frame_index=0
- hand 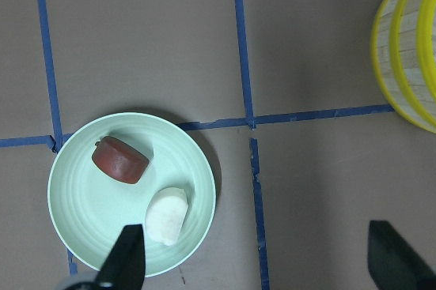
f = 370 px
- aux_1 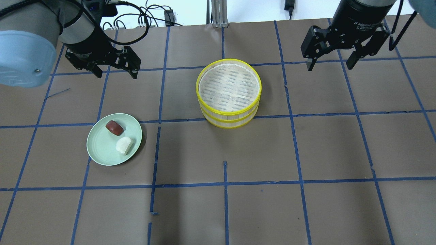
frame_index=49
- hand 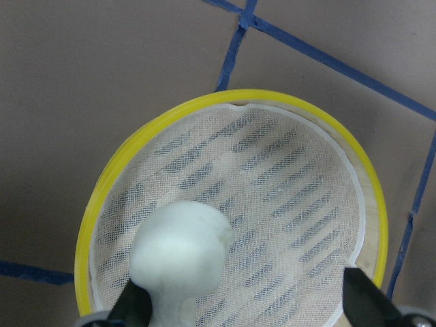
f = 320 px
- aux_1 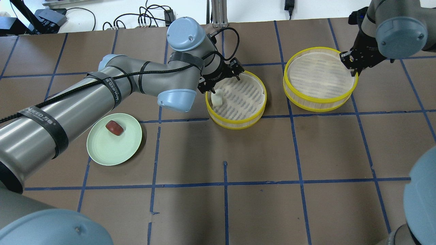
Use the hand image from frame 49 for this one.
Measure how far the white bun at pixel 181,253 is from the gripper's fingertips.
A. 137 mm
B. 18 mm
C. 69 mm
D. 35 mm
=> D
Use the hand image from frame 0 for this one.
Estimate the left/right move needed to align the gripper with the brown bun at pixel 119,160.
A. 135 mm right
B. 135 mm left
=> B
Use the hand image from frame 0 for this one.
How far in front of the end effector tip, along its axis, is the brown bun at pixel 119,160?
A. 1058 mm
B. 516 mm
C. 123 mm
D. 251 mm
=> D
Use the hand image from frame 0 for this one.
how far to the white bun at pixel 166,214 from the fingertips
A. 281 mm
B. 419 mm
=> A
